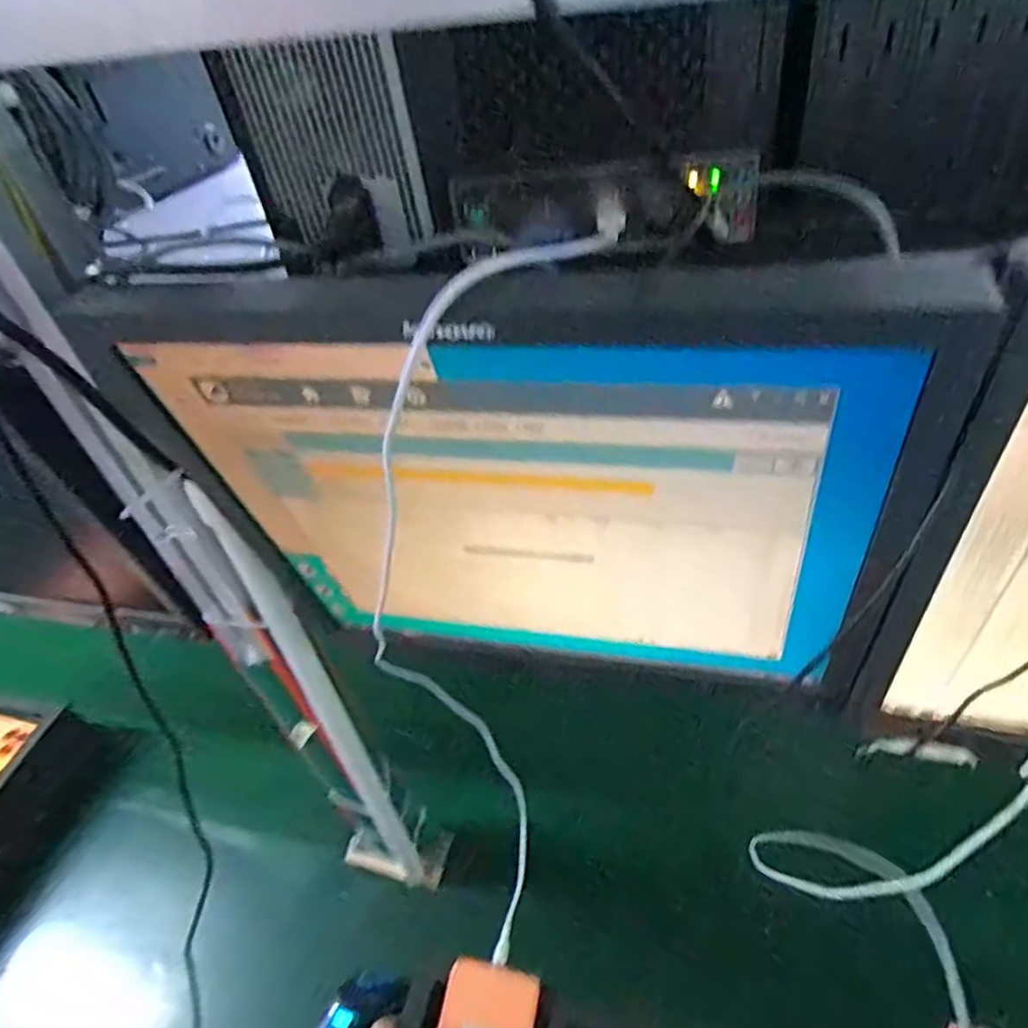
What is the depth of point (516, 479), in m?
0.312
